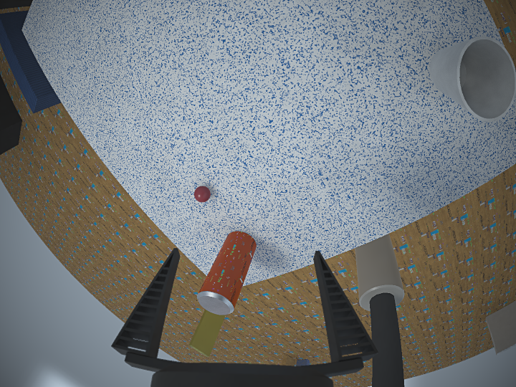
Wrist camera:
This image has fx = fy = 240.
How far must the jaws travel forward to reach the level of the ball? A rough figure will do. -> 18 cm.
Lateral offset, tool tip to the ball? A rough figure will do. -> 7 cm left.
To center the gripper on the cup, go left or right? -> Right.
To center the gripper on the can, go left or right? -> Left.
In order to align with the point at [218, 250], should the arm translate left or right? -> Left.
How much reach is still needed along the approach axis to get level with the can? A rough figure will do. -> 9 cm.
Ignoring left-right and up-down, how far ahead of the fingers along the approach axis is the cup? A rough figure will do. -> 11 cm.
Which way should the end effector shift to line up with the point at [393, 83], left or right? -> Right.
